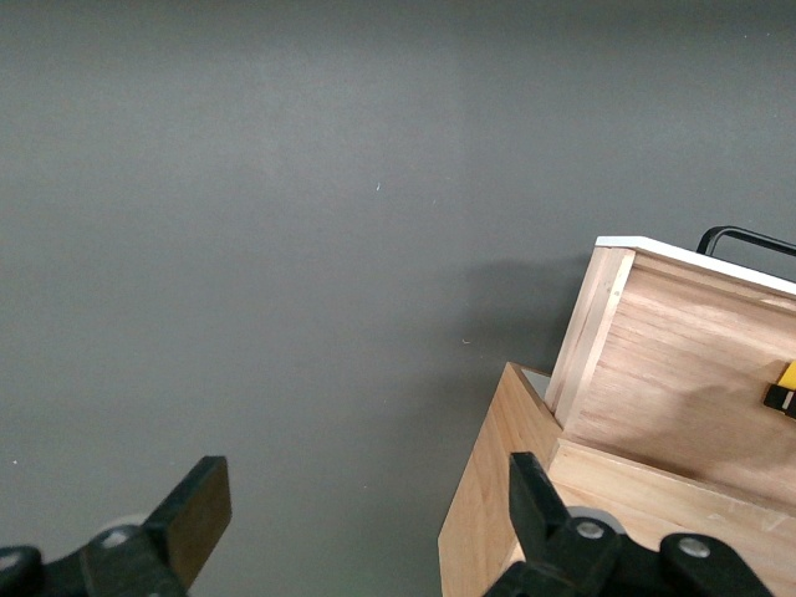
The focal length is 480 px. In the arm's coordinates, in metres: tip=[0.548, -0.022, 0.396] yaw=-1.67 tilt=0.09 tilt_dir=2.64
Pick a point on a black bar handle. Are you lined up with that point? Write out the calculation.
Black bar handle: pixel (744, 235)
Where the gripper would land: (404, 299)
Offset right in the image ≈ 0.284 m
Offset up in the image ≈ 0.074 m
Image right, in the arm's axes = (cos(yaw), sin(yaw)) = (cos(-1.67), sin(-1.67)) = (-0.099, -0.995)
Image up, in the arm's axes = (-sin(yaw), cos(yaw)) = (0.995, -0.099)
Move = offset right * image right + offset up * image up = 0.284 * (-0.099, -0.995) + 0.074 * (0.995, -0.099) = (0.046, -0.290) m
Goal = tip + move = (0.548, -0.022) + (0.046, -0.290) = (0.594, -0.312) m
Distance to move = sqrt(0.046^2 + (-0.290)^2) = 0.294 m
Lined up (within 0.02 m)? 0.294 >= 0.02, so no
